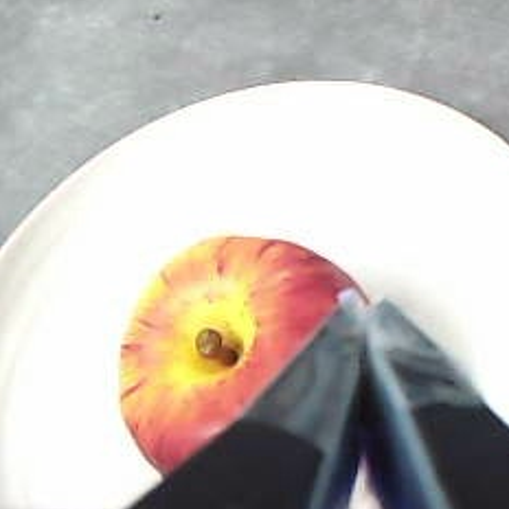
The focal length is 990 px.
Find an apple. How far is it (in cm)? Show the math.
Position in the image: (233, 306)
Edge pixels: (127, 424), (291, 244)
Apparent size = sqrt((291 - 127)**2 + (424 - 244)**2) = 244 px
Actual size ~ 6.0 cm
Distance = focal length * actual size / apparent size = 990 * 6.0 / 244 = 24.3 cm
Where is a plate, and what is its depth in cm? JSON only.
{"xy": [380, 178], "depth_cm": 33.2}
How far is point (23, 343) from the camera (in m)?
0.320
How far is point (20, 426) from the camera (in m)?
0.307
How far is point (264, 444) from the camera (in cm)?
9.1
